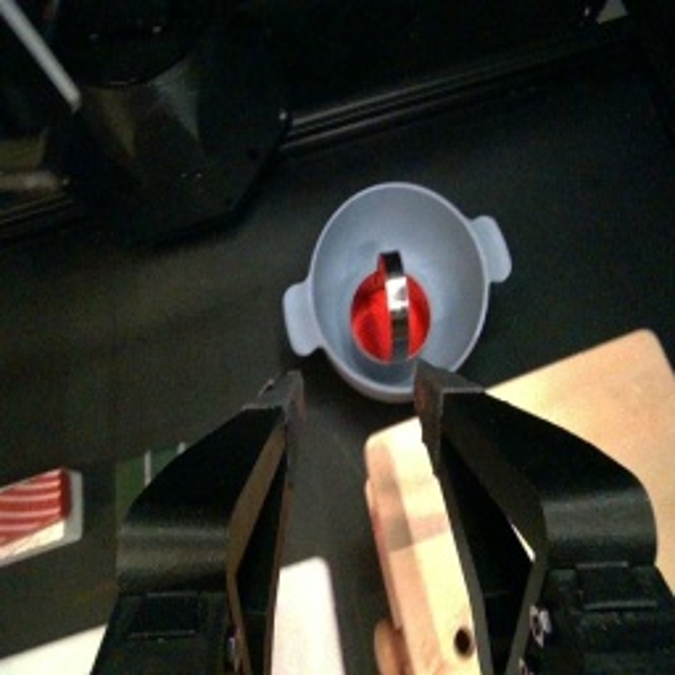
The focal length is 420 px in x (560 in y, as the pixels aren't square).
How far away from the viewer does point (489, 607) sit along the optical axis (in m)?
0.10

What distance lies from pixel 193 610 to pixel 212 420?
0.34 m

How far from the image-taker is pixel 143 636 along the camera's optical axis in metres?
0.07

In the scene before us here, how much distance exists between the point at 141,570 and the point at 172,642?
1.1 centimetres

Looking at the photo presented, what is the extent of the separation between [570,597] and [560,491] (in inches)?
0.51

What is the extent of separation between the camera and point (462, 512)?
114 mm

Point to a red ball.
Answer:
[388, 315]

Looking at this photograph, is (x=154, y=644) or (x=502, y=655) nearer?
(x=154, y=644)

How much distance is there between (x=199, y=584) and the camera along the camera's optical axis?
7.0cm

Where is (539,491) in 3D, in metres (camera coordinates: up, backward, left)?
(-0.021, -0.075, -0.036)

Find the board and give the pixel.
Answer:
(602, 402)

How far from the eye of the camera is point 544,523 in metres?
0.07

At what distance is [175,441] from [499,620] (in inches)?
13.60

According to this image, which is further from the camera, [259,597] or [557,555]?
[259,597]

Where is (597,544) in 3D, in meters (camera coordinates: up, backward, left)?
(-0.027, -0.070, -0.044)

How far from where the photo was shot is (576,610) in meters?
0.07

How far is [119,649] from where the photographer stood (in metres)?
0.07

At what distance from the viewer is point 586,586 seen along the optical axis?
0.226 feet

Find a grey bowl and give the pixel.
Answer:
[446, 251]

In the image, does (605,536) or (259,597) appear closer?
(605,536)
